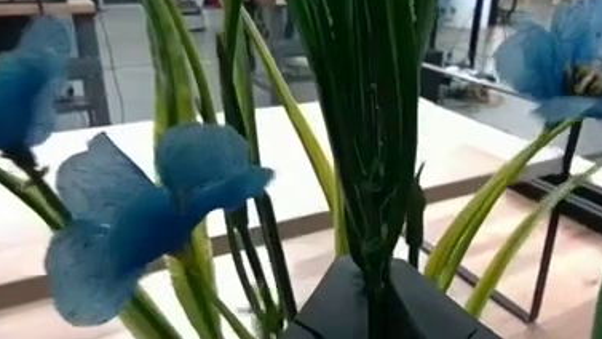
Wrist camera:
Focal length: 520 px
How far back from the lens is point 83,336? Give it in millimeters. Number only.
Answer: 402
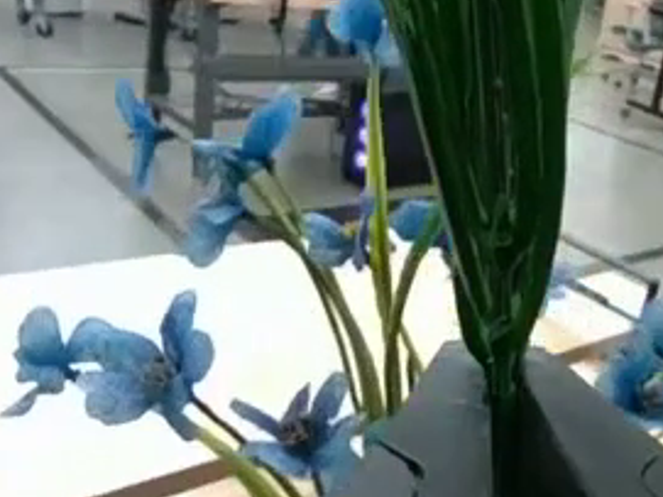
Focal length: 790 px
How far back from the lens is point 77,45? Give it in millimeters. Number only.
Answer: 4813
